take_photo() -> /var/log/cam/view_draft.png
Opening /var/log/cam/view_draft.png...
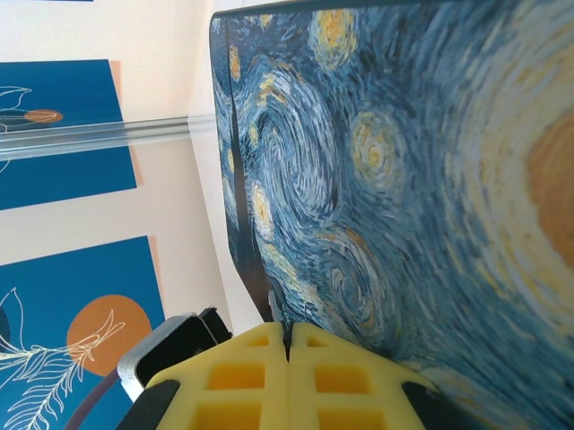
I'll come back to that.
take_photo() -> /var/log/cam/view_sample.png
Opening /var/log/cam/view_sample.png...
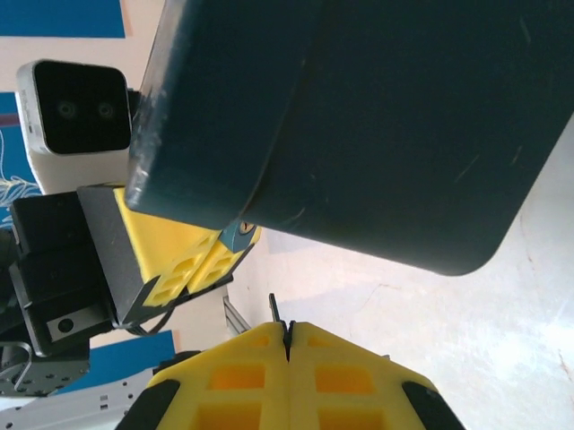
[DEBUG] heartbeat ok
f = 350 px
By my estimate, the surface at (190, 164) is 0.054 metres from the camera.
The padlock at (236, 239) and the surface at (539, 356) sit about 0.112 metres from each other.
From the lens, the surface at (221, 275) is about 0.170 metres away.
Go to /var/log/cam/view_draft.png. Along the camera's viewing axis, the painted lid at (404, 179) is 0.060 metres out.
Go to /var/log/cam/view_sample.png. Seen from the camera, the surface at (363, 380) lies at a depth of 0.069 metres.
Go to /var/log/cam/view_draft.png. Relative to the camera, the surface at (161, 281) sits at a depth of 0.768 metres.
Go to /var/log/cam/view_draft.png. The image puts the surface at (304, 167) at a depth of 0.092 metres.
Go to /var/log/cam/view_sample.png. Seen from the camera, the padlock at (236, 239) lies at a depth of 0.132 metres.
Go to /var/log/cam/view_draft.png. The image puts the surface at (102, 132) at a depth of 0.748 metres.
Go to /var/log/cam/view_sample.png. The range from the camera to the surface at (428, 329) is 0.168 metres.
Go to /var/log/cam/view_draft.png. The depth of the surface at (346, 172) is 0.075 metres.
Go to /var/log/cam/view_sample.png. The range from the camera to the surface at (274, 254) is 0.391 metres.
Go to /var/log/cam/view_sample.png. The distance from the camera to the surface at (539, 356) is 0.118 metres.
